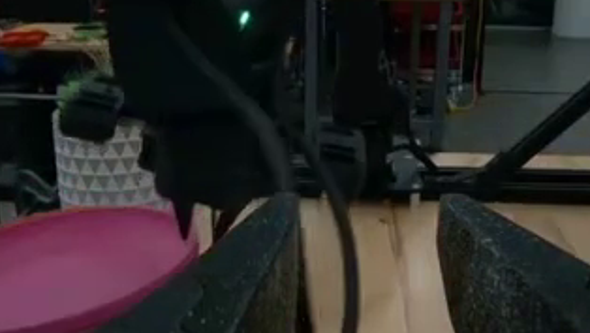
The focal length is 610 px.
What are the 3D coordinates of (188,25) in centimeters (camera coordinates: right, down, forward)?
(-4.4, -5.9, 25.2)

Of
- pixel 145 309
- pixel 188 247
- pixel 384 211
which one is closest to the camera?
pixel 145 309

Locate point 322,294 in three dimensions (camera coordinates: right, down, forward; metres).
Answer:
(0.025, 0.111, 0.543)

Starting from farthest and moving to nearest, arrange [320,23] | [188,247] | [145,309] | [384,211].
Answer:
[320,23] > [384,211] > [188,247] > [145,309]

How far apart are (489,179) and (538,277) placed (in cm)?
69.8

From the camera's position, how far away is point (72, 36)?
9.570ft

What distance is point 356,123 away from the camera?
28.01 inches

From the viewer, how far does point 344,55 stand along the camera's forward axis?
2.176 feet

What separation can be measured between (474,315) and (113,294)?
0.446 metres

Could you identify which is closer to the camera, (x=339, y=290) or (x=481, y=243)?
(x=481, y=243)

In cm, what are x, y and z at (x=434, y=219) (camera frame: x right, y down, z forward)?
(15.6, 5.8, 67.7)

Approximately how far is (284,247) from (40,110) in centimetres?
284.1

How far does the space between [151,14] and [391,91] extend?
0.484 metres

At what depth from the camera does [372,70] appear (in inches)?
26.66

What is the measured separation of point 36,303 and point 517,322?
1.532 feet

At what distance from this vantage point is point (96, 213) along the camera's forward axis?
56.1 cm

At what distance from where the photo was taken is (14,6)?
3.622 m

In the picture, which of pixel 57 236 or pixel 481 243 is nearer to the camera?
pixel 481 243

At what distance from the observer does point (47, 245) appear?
529 millimetres

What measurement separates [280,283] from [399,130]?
683mm

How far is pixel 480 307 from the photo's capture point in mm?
87

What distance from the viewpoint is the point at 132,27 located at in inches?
10.10
